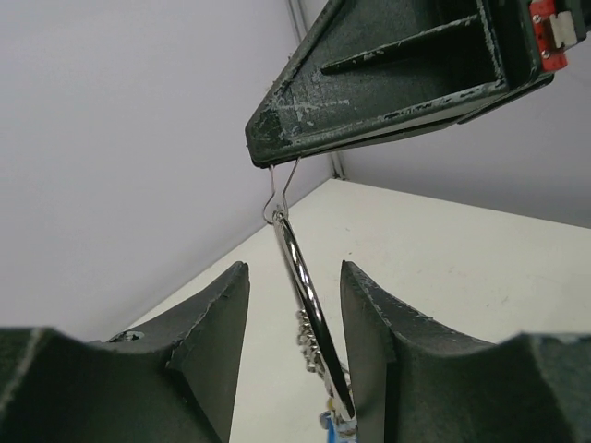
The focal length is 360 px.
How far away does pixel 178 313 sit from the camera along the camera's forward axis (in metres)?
0.091

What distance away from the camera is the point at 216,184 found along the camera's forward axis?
79.7 centimetres

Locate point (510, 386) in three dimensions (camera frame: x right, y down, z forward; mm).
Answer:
(23, 17, 38)

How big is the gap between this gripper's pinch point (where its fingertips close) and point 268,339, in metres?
0.463

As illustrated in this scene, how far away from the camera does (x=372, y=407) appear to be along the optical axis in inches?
3.42

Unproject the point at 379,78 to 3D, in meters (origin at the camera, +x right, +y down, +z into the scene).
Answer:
(0.028, -0.048, 0.119)

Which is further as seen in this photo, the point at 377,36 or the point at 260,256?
the point at 260,256

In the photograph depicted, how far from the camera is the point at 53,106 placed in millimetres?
574

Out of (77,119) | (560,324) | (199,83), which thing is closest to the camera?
(560,324)

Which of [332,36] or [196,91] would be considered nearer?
[332,36]

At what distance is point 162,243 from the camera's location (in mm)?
747

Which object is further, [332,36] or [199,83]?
[199,83]

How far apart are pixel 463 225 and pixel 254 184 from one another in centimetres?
46.3

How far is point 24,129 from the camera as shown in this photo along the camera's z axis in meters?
0.558

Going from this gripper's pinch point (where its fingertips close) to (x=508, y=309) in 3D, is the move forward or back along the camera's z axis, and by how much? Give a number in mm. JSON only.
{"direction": "forward", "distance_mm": 342}

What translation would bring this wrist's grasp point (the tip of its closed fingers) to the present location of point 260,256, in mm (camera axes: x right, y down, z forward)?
(-75, 48, 630)

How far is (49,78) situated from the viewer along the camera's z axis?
0.564 m

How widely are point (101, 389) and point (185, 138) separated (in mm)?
739

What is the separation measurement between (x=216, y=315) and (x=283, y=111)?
68 mm

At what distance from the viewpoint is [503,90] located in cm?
10.8

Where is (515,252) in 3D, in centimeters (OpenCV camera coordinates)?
(35.0, 4.3, 57.1)

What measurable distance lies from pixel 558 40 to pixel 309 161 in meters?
0.861

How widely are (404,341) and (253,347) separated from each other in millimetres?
540

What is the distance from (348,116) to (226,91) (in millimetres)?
706

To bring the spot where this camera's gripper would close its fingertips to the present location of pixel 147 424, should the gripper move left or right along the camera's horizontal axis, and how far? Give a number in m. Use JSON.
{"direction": "left", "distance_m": 0.023}

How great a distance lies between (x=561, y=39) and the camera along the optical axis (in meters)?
0.100

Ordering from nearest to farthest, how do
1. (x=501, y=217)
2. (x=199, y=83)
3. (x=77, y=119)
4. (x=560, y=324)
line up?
(x=560, y=324), (x=77, y=119), (x=501, y=217), (x=199, y=83)
